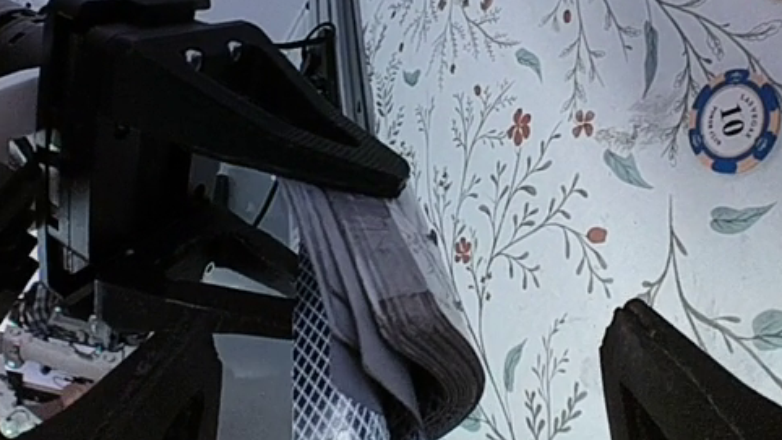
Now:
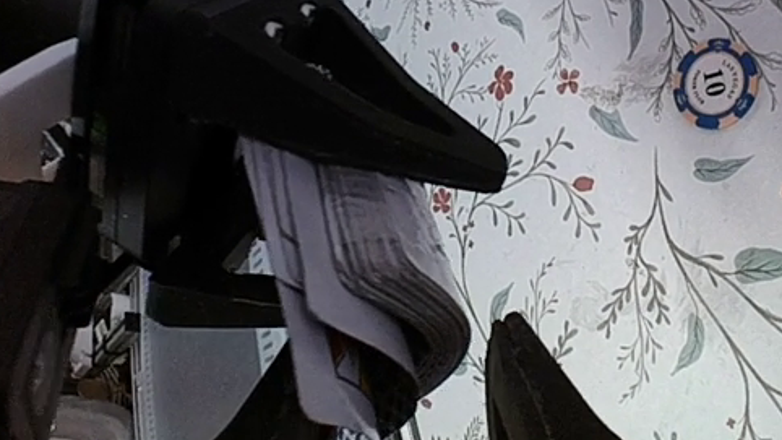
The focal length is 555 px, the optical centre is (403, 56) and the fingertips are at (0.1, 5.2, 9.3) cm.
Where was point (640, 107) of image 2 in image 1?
[654, 151]
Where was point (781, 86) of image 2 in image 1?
out of view
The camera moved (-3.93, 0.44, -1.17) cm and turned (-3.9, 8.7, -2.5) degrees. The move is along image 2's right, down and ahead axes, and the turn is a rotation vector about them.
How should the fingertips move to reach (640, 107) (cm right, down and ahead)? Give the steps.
Same point in image 1: (654, 151)
Lens distortion: large, but it has little effect on this depth
With the camera's turn undone = (654, 151) rotated by (3.9, -8.7, 2.5) degrees = (553, 117)
Disparity in x = 553 - 640 = -87 px
Pixels from centre = 553 - 403 = 150 px
Depth = (focal length × move right - pixels from centre × move ahead) / disparity = (555 × (-3.93) - 150 × (-1.17)) / (-87) = (-2181.15 - (-175.5)) / (-87) = -2005.65 / (-87) = 23.1 cm
Right of the camera ≈ 10.5 cm
Down from the camera ≈ 2.3 cm
From the fingertips = (right, down, depth) - fingertips = (10.5, 2.3, 23.1) - (0.1, 5.2, 9.3) = (10.4, -2.9, 13.8) cm
Between the fingers? no
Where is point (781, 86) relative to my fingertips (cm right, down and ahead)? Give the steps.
Same point in image 1: out of view, so can't triangulate
Estimated depth ≈ 18.8 cm
Right of the camera ≈ 15.3 cm
Down from the camera ≈ 1.2 cm
From the fingertips = (right, down, depth) - fingertips = (15.3, 1.2, 18.8) - (0.1, 5.2, 9.3) = (15.2, -4.0, 9.5) cm
Between the fingers? no
